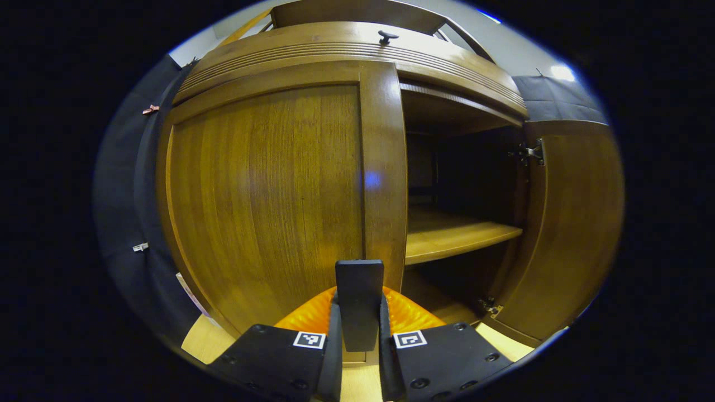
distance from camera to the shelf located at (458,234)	24.4 cm
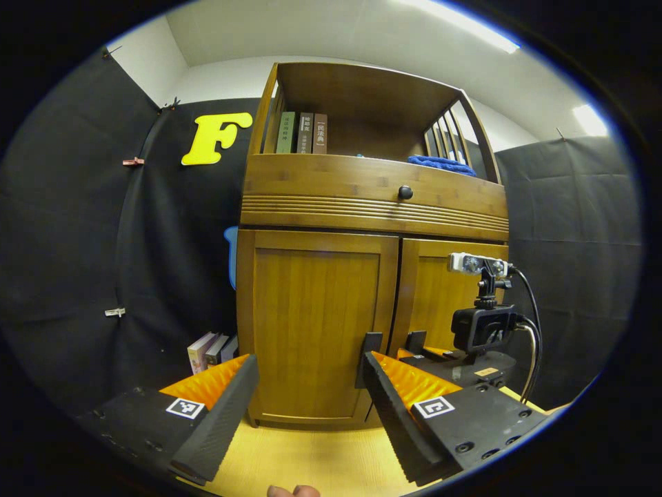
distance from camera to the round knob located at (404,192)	36.7 cm
